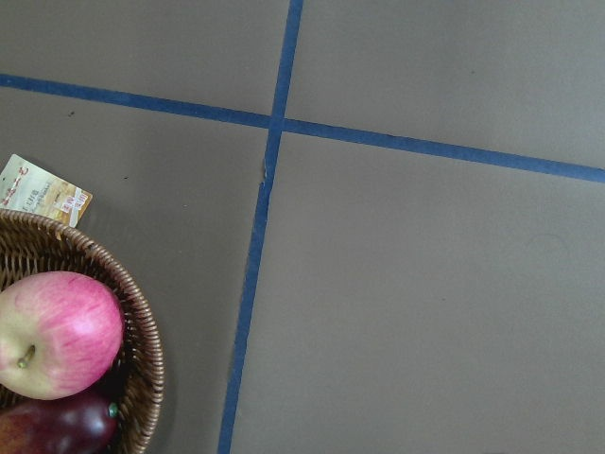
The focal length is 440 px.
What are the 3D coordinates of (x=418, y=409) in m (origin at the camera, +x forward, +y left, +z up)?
(0.345, -0.090, -0.145)

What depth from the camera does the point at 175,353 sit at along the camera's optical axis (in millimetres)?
348

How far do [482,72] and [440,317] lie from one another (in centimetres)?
18.9

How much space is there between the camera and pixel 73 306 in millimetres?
271

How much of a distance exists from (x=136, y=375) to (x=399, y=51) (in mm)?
314

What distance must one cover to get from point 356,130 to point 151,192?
16.6 centimetres

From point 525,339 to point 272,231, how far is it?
0.699ft

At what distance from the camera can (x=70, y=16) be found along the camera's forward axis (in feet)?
1.105

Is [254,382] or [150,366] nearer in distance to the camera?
[150,366]

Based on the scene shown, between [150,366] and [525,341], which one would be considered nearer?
[150,366]

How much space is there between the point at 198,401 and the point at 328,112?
0.821 ft

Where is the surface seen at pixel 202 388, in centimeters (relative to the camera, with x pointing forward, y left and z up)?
(34.9, 8.1, -13.0)

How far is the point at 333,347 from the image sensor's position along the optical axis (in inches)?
13.57

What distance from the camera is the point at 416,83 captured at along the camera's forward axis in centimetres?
33.0

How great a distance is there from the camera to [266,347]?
34.6 cm

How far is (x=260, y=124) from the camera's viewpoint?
336 mm

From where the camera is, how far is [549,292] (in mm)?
336

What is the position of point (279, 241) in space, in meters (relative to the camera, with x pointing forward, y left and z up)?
(0.341, 0.019, -0.013)

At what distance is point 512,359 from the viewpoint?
0.340m

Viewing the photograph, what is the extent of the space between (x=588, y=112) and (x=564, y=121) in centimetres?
1.9
